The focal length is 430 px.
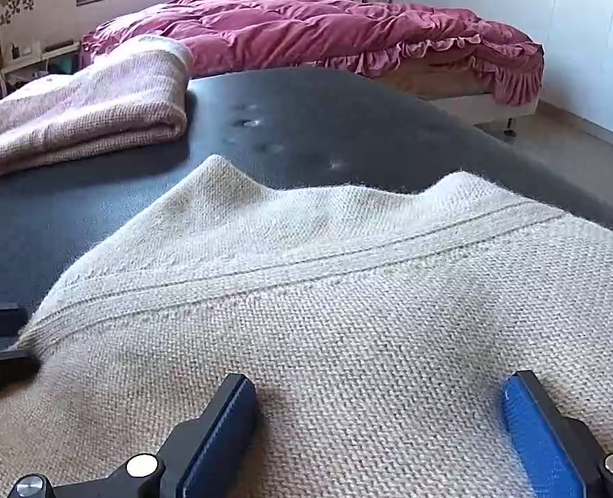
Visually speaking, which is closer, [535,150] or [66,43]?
[535,150]

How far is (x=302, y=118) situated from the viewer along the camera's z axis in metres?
0.44

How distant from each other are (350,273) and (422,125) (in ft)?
1.05

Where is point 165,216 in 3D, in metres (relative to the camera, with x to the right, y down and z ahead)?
(-0.074, -0.017, 0.213)

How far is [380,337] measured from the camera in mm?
120

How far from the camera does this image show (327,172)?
1.077ft

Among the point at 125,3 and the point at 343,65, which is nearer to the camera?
the point at 343,65

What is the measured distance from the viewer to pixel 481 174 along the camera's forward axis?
0.33m

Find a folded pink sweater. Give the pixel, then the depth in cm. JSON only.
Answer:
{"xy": [96, 113], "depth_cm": 36.7}

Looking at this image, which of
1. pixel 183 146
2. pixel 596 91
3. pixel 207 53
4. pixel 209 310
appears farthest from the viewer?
pixel 596 91

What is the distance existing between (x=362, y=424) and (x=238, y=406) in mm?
31

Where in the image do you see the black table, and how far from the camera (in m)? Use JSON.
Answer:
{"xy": [383, 135], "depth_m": 0.394}

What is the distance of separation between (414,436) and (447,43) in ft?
4.58

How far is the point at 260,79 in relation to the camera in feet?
1.91

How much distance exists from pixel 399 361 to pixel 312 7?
4.647 ft

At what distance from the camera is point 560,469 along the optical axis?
65 mm

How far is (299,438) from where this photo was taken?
0.10 m

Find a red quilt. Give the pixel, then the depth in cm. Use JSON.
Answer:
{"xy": [329, 23], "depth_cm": 105.4}

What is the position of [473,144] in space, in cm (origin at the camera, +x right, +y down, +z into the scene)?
(15.9, -10.4, 38.2)

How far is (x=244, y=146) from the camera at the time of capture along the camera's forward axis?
0.38m
